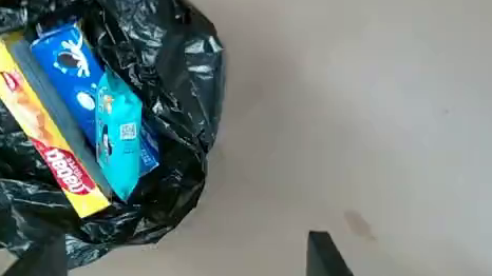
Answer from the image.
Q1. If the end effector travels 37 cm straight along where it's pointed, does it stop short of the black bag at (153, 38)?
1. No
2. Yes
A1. 1.

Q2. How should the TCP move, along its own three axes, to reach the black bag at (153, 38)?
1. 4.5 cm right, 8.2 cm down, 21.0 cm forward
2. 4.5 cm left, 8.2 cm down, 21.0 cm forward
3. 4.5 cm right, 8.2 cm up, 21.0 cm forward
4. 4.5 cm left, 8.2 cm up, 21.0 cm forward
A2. 4.

